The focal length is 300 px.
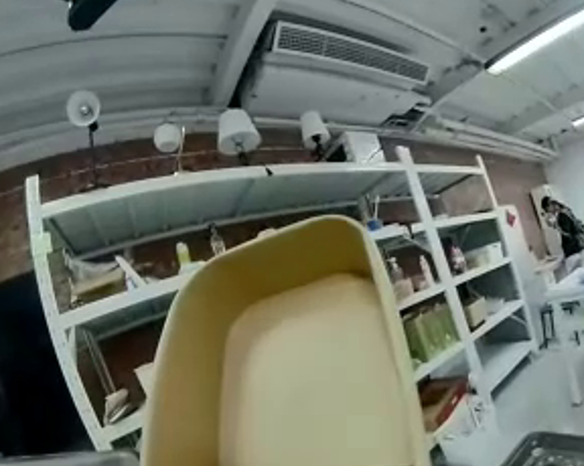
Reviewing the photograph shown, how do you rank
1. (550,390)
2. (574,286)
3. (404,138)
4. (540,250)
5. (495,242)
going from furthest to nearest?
(540,250) → (404,138) → (495,242) → (550,390) → (574,286)

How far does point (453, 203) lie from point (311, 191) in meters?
1.927

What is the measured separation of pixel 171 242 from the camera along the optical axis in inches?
75.85

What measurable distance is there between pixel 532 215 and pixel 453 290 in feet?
12.207

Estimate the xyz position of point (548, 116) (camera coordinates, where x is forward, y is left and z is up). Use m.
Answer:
(3.317, -3.341, 1.924)

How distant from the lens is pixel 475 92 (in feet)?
10.121

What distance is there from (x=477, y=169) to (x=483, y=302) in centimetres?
126.6

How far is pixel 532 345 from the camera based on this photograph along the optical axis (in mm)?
2016

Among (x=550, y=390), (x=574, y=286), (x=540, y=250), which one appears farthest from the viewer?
(x=540, y=250)

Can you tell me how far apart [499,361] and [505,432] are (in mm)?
859

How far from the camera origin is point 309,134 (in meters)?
1.884

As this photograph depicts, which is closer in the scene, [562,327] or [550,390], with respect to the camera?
[562,327]

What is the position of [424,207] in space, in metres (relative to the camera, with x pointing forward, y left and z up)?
(1.956, -0.866, 0.201)

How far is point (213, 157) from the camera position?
227.3cm

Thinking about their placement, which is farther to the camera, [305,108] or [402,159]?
[305,108]

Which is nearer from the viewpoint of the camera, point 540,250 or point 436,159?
point 436,159

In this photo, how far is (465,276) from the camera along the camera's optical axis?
1.929 metres

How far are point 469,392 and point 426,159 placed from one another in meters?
2.535

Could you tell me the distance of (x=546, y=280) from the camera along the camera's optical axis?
265.8 cm

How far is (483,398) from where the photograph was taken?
158.5 cm

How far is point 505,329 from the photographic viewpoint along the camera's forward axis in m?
2.350

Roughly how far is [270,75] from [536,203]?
15.431 feet

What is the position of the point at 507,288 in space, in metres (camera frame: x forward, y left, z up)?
(2.317, -1.970, -0.449)
